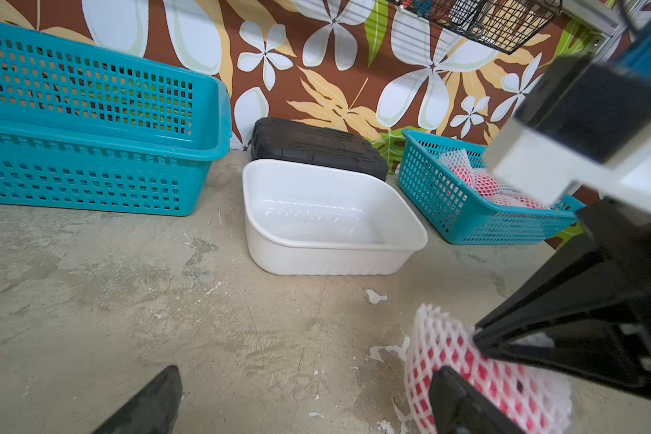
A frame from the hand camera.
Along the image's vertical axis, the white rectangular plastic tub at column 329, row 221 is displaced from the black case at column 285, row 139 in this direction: down.
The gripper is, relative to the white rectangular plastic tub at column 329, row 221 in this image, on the left.
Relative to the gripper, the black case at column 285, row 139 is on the left.
